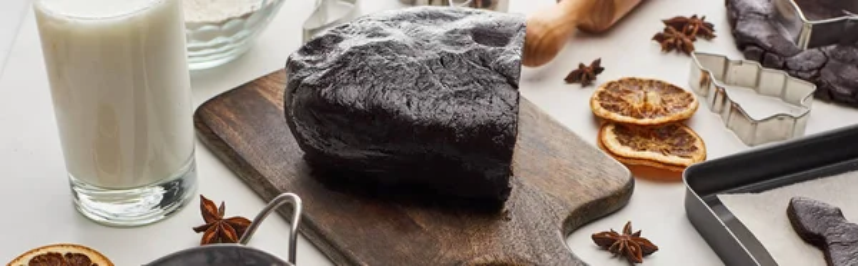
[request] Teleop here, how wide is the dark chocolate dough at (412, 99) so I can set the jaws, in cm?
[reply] 12 centimeters
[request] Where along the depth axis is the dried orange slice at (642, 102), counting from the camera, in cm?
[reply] 106 centimeters
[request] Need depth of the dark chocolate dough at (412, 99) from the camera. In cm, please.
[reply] 94 centimeters
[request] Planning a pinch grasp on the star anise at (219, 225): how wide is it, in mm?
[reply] 26 millimeters
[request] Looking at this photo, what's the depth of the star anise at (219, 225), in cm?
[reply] 95 centimeters
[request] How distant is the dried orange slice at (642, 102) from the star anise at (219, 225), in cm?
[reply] 27 centimeters
